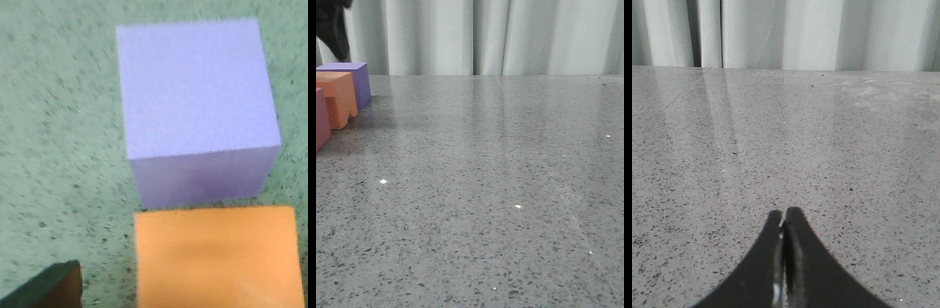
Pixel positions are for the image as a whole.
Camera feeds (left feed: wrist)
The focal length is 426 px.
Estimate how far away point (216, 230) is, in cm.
15.5
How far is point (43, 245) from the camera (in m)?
0.207
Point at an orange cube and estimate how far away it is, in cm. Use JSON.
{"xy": [219, 299], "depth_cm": 14.6}
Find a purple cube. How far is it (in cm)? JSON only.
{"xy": [195, 108], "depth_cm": 17.0}
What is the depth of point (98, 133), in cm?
23.0
